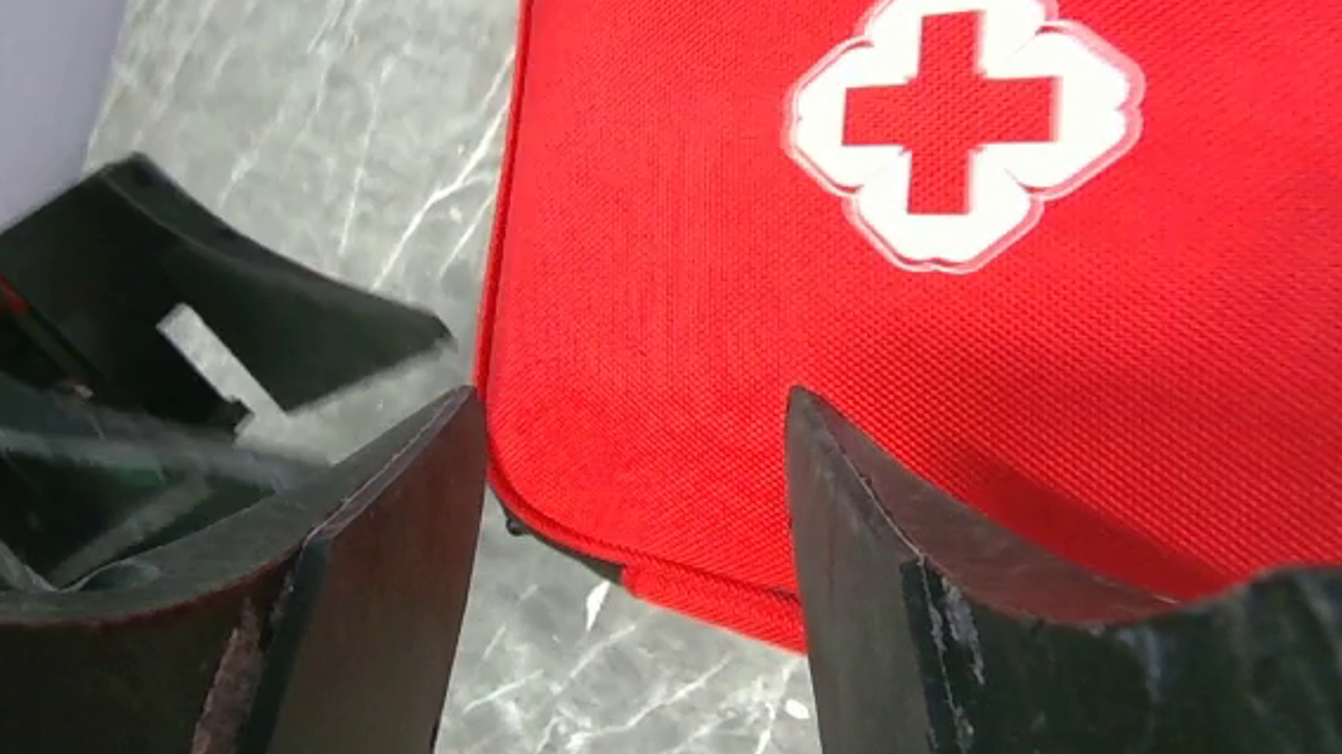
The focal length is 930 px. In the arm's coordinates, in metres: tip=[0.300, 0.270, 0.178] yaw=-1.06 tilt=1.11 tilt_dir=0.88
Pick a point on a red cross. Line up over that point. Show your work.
Red cross: pixel (948, 109)
Where the gripper would land: (807, 408)
Gap right in the image ≈ 0.034 m
Gap up in the image ≈ 0.058 m
Image right, in the arm's axes = (cos(yaw), sin(yaw)) = (cos(-1.06), sin(-1.06)) = (0.489, -0.872)
Image up, in the arm's axes = (-sin(yaw), cos(yaw)) = (0.872, 0.489)
Move = gap right · image right + gap up · image up = 0.034 · (0.489, -0.872) + 0.058 · (0.872, 0.489) = (0.067, -0.001) m
Goal = tip + move = (0.300, 0.270) + (0.067, -0.001) = (0.367, 0.269) m
Distance to move = √(0.067² + (-0.001)²) = 0.067 m
Already lined up (within 0.02 m)? 0.067 ≥ 0.02, so no
